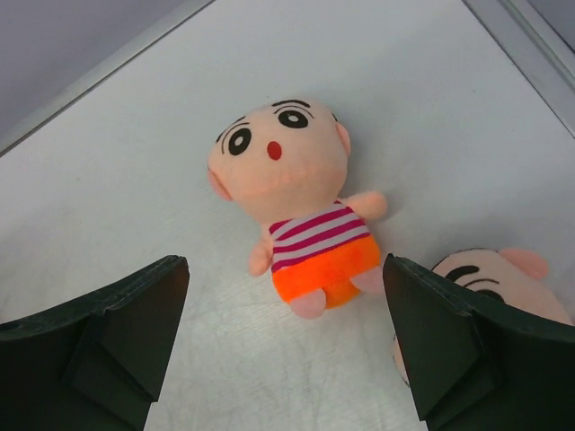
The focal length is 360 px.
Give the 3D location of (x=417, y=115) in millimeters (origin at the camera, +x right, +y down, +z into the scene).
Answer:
(120, -90, 321)

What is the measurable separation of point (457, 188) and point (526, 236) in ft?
0.215

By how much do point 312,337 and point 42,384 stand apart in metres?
0.274

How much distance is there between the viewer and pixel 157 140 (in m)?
0.389

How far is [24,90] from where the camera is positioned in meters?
0.426

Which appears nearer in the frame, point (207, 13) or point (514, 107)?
point (514, 107)

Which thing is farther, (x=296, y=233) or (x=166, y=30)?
(x=166, y=30)

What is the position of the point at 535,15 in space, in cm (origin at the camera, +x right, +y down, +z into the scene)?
(22.6, -18.0, 31.7)

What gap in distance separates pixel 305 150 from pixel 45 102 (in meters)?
0.383

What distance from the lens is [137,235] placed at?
37.9 centimetres

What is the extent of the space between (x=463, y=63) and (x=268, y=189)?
219mm

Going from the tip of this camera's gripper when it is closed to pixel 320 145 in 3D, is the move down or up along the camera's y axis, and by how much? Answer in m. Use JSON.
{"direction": "up", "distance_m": 0.069}

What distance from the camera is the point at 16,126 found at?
451mm

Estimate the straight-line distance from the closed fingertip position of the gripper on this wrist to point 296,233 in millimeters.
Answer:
114

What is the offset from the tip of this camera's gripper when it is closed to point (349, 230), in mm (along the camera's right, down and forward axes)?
(51, -7, 116)

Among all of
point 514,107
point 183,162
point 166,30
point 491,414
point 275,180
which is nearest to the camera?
point 491,414

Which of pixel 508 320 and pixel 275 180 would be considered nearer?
pixel 508 320

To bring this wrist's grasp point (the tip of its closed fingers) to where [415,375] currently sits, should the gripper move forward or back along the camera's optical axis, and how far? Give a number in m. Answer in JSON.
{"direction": "back", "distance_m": 0.035}

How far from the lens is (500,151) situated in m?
0.298

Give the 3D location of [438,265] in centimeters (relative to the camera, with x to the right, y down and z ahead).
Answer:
(10.8, 3.6, 24.9)

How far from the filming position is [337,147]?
0.271m

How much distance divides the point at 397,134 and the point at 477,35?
0.114m

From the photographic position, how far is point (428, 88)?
1.055 feet

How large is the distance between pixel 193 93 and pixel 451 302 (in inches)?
14.29

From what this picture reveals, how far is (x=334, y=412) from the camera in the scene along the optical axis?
0.304 m

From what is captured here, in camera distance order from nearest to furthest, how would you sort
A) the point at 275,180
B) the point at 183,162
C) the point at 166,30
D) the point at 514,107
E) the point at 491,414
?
1. the point at 491,414
2. the point at 275,180
3. the point at 514,107
4. the point at 183,162
5. the point at 166,30

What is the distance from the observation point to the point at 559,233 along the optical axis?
279 millimetres
